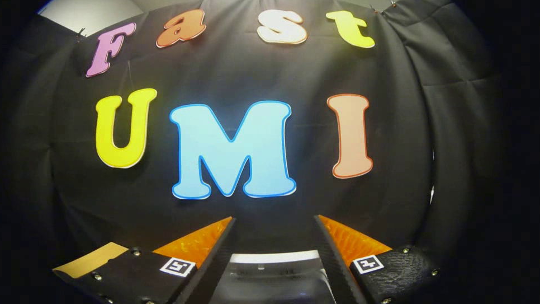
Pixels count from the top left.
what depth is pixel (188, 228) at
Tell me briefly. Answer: In camera coordinates, pixel (188, 228) has a depth of 0.453 metres.
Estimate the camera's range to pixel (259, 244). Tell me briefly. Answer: The z-distance from the camera to pixel (259, 244) is 0.470 metres.
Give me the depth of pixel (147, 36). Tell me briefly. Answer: Judging by eye, pixel (147, 36) is 0.431 metres from the camera.
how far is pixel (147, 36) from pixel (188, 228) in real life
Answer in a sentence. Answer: The vector from pixel (188, 228) to pixel (147, 36) has a length of 0.819 metres.
